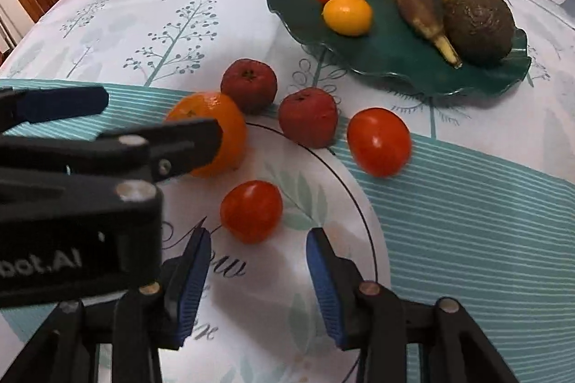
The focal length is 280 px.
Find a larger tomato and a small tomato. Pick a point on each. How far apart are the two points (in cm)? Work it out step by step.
Larger tomato: pixel (379, 141), depth ≈ 12.2 cm
Small tomato: pixel (251, 211), depth ≈ 12.0 cm
Gap in the image plane ≈ 6.7 cm
Depth gap = 12.2 - 12.0 = 0.2 cm
Straight-line distance = √(gap in the image plane² + depth gap²) = √(6.7² + 0.2²) = 6.7 cm
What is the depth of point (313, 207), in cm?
13.8
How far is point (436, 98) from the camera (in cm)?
15.5
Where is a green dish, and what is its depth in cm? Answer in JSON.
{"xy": [394, 54], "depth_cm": 17.2}
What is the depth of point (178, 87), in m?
0.194
